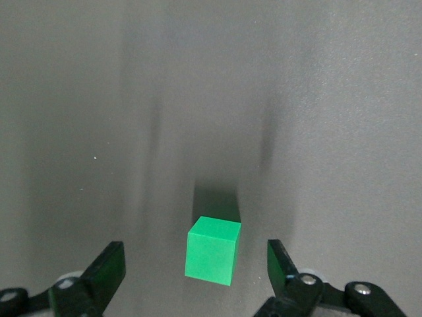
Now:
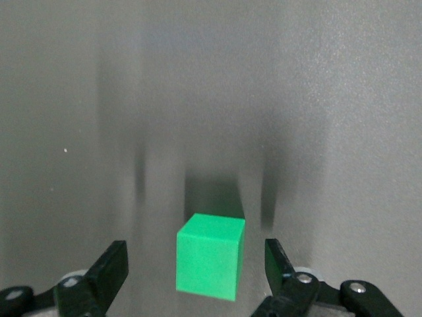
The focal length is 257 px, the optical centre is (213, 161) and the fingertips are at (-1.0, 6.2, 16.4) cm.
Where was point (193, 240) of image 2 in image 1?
[200, 238]
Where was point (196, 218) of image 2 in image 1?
[202, 220]
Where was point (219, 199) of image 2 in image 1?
[221, 205]
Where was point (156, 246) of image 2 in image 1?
[167, 241]
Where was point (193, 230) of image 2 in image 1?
[200, 230]
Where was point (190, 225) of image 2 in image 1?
[198, 226]
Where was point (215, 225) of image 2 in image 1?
[218, 227]
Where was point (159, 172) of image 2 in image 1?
[173, 181]
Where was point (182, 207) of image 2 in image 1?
[191, 210]
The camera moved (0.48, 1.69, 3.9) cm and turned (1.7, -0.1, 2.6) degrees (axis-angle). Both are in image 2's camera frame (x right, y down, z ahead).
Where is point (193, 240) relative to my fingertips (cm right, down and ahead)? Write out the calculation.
Same point in image 1: (200, 238)
Lens distortion: small
With the camera's turn undone = (200, 238) rotated by (-1.7, 0.1, -2.6) degrees = (204, 247)
Parallax in x = 204 − 193 = 11 px
Pixels from centre = 204 − 213 = -9 px
Depth = (focal length × move right − pixels from centre × move ahead) ÷ parallax = (257 × 0.48 − (-9) × 3.9) ÷ 11 = (123.36 − (-35.1)) ÷ 11 = 158.46 ÷ 11 = 14.4 cm
Right of the camera = (x − centre x) × depth ÷ focal length = (193 − 213) × 14.4 ÷ 257 = -1.1 cm
Down from the camera = (y − centre y) × depth ÷ focal length = (240 − 161) × 14.4 ÷ 257 = 4.4 cm
Offset = (right, down, depth) − fingertips = (-1.1, 4.4, 14.4) − (-1.0, 6.2, 16.4) = (-0.1, -1.8, -2.0) cm
Between the fingers? no
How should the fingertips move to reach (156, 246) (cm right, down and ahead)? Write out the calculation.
Same point in image 1: (167, 241)
Lens distortion: small
With the camera's turn undone = (167, 241) rotated by (-1.7, 0.1, -2.6) degrees = (171, 251)
Parallax in x = 171 − 156 = 15 px
Pixels from centre = 171 − 213 = -42 px
Depth = (focal length × move right − pixels from centre × move ahead) ÷ parallax = (257 × 0.48 − (-42) × 3.9) ÷ 15 = (123.36 − (-163.8)) ÷ 15 = 287.16 ÷ 15 = 19.1 cm
Right of the camera = (x − centre x) × depth ÷ focal length = (156 − 213) × 19.1 ÷ 257 = -4.2 cm
Down from the camera = (y − centre y) × depth ÷ focal length = (246 − 161) × 19.1 ÷ 257 = 6.3 cm
Offset = (right, down, depth) − fingertips = (-4.2, 6.3, 19.1) − (-1.0, 6.2, 16.4) = (-3.2, 0.1, 2.7) cm
Between the fingers? no
